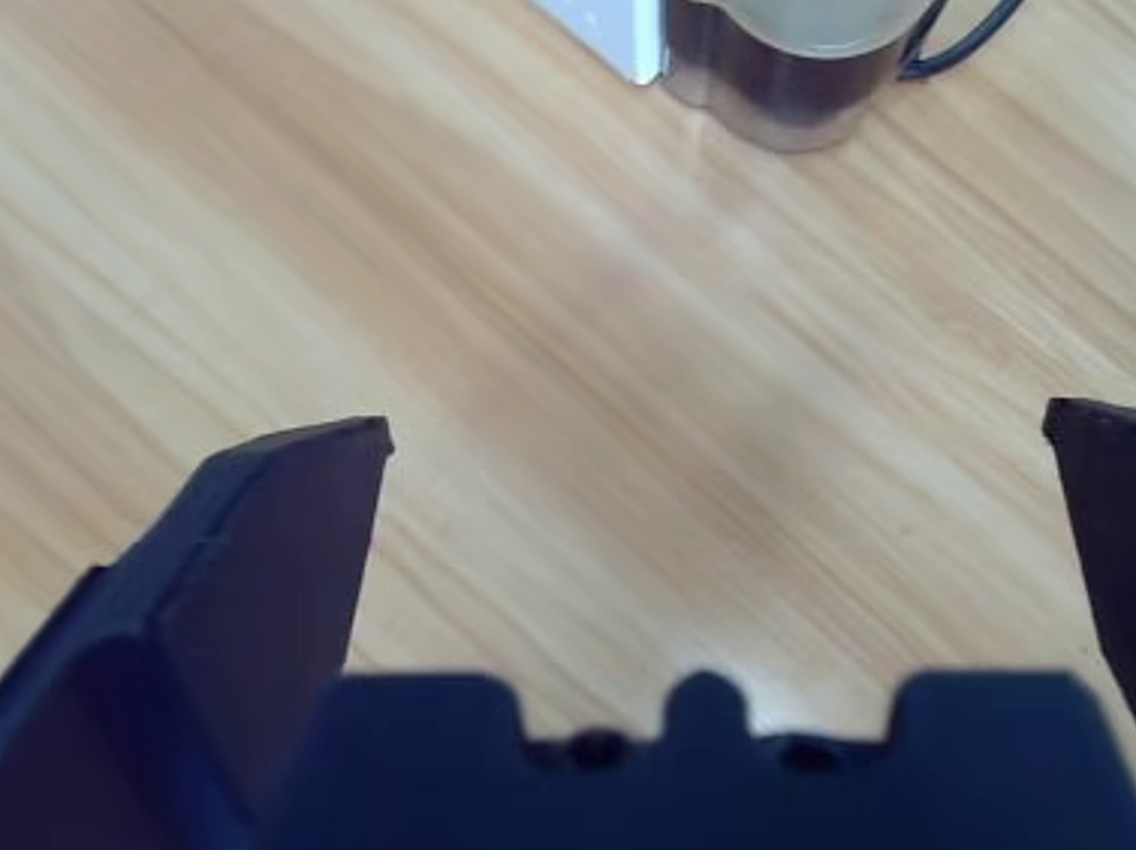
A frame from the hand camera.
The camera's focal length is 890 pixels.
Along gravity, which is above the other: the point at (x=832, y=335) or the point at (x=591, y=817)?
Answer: the point at (x=591, y=817)
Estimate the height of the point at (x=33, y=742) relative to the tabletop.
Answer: about 23.0 cm
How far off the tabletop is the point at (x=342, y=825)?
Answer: about 24.6 cm
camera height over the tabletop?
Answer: about 29.7 cm
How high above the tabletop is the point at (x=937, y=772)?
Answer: about 24.7 cm
